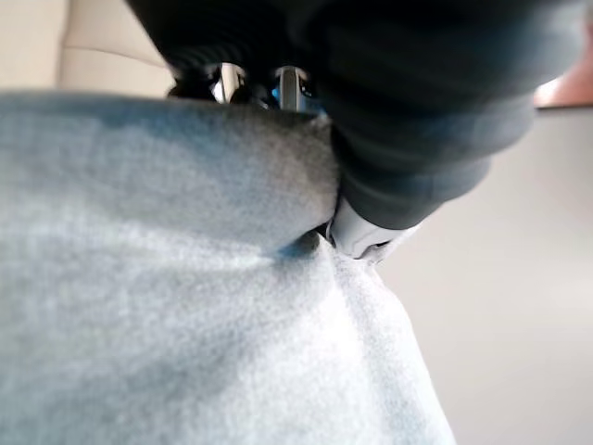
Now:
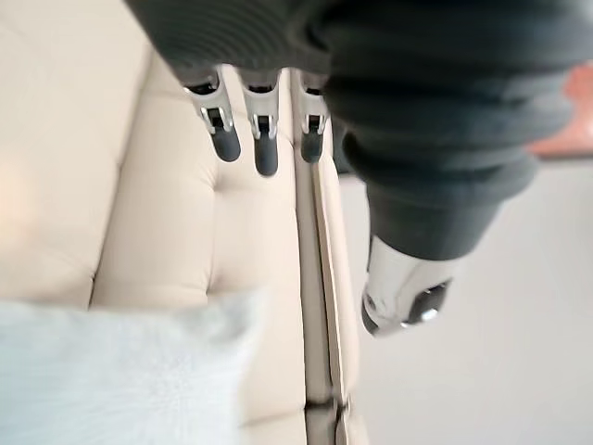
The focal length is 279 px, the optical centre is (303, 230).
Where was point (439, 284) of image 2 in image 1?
on the gripper
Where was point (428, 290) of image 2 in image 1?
on the gripper
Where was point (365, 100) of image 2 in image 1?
on the gripper
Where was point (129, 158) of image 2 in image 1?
hidden
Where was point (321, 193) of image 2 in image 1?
hidden
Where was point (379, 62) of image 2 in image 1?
on the gripper
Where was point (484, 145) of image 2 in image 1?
on the gripper
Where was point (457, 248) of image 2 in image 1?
on the gripper
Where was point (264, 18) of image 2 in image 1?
on the gripper
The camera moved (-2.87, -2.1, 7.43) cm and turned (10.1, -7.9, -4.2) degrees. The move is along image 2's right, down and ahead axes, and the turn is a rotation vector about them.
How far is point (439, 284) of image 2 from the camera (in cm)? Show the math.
Same point in image 1: it moves with the camera, so can't triangulate
Depth by eye: about 7.7 cm
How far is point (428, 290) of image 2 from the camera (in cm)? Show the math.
Same point in image 1: it moves with the camera, so can't triangulate
Depth by eye: about 8.0 cm
